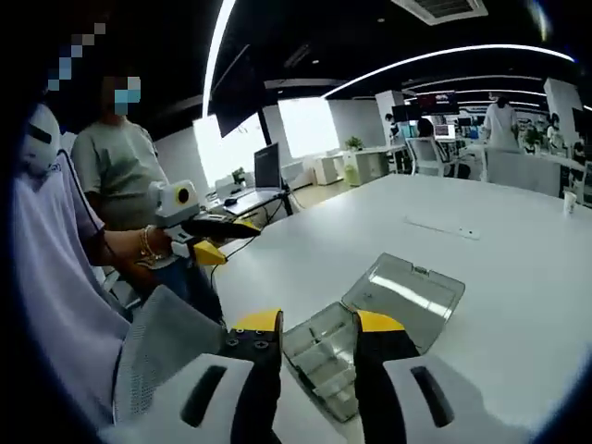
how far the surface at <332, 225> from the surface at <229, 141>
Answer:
approx. 4.102 m
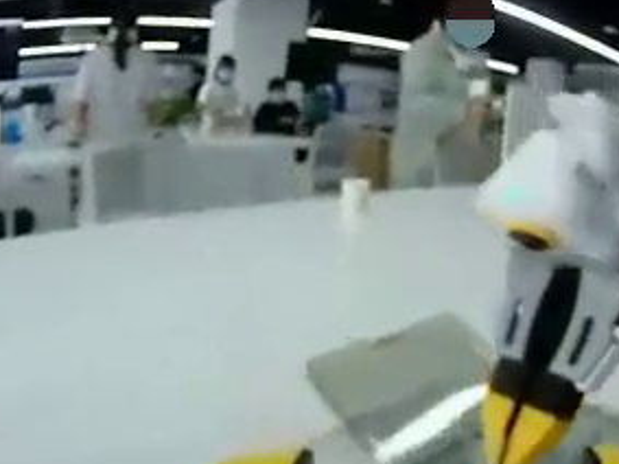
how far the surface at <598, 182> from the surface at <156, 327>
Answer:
approx. 0.525 m
